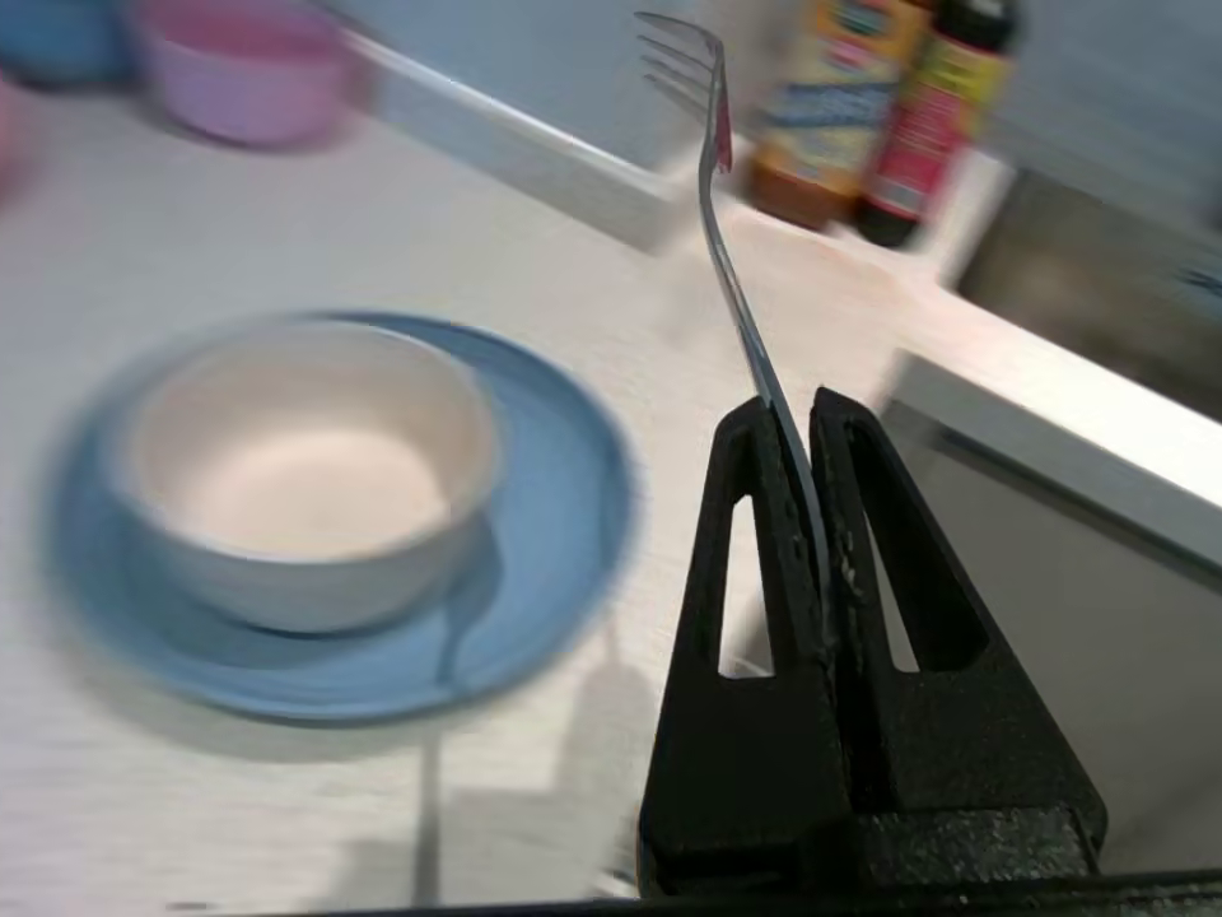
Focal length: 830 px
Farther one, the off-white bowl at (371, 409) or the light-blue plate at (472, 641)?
off-white bowl
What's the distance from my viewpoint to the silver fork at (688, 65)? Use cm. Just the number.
46.5
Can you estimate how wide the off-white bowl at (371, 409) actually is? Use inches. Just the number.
4.5
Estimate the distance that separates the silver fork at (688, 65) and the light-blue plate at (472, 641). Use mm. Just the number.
350
